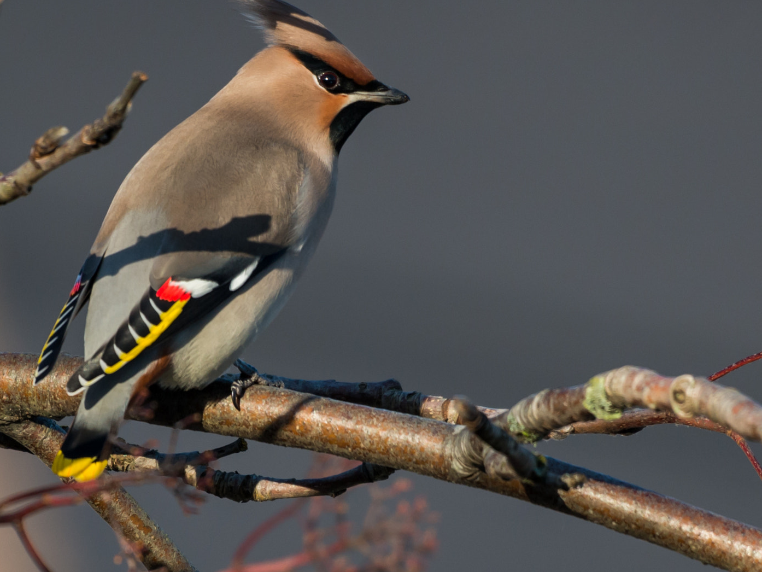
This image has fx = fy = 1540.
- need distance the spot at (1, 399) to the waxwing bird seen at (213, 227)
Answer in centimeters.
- Going straight from the spot at (1, 399) to the waxwing bird seen at (213, 227) covers 8.5 cm.
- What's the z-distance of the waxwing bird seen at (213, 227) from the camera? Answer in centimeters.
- Judging by eye, the waxwing bird seen at (213, 227) is 45.1 cm from the camera.
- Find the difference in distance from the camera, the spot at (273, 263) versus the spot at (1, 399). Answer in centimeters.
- Taking the spot at (1, 399) as the reference, the spot at (273, 263) is farther away by 7.2 cm.
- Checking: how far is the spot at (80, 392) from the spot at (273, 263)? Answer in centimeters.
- The Euclidean distance from the spot at (80, 392) to the spot at (273, 263) measures 8.5 cm.
